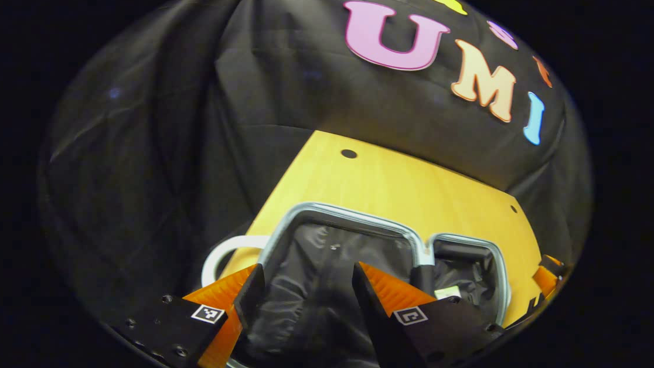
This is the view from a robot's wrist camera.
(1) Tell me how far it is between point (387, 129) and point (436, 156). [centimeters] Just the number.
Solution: 24.4
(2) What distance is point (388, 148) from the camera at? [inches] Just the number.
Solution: 25.8
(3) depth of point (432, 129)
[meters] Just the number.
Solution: 0.577
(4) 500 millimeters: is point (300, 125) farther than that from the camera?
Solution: yep
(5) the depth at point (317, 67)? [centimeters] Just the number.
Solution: 47.3
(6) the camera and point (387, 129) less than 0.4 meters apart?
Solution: nope
